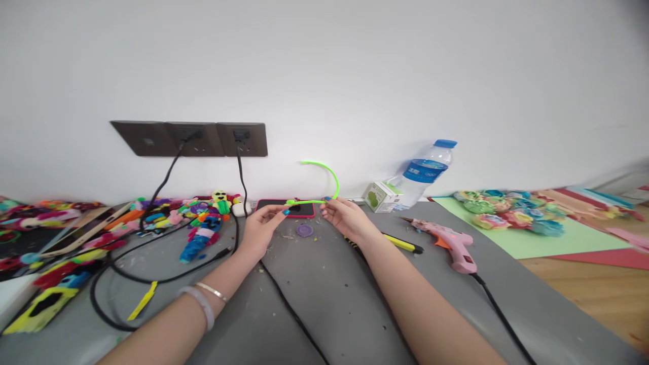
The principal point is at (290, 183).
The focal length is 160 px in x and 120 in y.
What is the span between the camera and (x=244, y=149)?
1.027ft

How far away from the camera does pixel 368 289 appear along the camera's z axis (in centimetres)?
25.1

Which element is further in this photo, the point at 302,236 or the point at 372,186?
the point at 372,186

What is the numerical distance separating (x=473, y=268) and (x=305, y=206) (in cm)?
32.5

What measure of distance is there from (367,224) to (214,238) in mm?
301

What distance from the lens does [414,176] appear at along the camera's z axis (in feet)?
1.129

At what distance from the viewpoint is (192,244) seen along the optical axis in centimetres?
29.6

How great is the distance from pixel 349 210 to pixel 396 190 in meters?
0.165

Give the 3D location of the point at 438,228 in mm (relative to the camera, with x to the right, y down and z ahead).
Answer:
(308, 125, 329)

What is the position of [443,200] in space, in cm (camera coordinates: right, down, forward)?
(44.0, 6.5, 45.4)

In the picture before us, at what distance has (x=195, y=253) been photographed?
29.3cm

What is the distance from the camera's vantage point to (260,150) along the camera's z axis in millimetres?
315

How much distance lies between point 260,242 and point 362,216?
188 mm

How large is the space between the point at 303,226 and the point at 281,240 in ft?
0.193

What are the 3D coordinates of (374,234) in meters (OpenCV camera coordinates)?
(0.136, 0.110, 0.256)

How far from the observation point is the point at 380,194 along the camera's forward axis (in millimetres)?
374

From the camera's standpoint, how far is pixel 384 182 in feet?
1.295

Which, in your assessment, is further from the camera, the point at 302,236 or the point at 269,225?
the point at 302,236

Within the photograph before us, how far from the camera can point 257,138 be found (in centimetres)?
29.8

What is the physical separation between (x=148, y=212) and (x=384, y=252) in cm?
50.2
